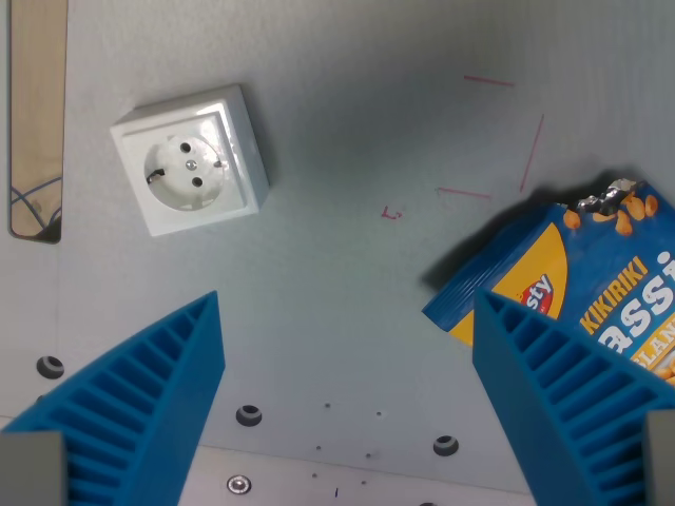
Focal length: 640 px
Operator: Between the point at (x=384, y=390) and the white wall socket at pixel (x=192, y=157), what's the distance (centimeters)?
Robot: about 20.5cm
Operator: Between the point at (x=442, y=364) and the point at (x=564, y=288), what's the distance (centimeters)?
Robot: about 10.0cm
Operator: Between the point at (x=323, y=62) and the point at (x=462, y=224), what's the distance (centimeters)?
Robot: about 12.6cm
